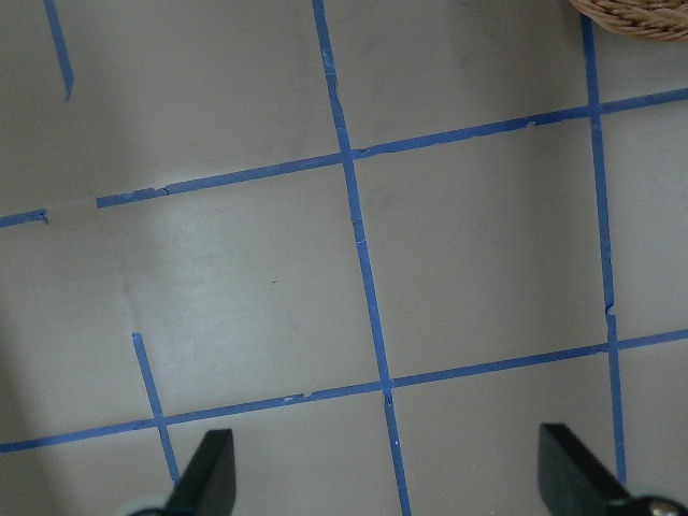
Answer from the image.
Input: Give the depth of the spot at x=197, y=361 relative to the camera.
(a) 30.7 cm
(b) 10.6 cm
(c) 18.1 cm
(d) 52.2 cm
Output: (d)
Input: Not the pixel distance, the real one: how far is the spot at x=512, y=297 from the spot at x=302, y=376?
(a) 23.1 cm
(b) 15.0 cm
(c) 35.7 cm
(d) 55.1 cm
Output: (a)
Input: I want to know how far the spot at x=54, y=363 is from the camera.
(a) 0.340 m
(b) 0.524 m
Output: (b)
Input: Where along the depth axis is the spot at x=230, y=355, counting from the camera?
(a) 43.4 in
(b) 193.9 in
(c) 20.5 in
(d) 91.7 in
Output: (c)
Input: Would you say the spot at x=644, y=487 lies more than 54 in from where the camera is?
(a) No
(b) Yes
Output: (a)
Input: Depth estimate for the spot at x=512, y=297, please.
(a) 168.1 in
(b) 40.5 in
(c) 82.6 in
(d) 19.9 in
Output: (d)
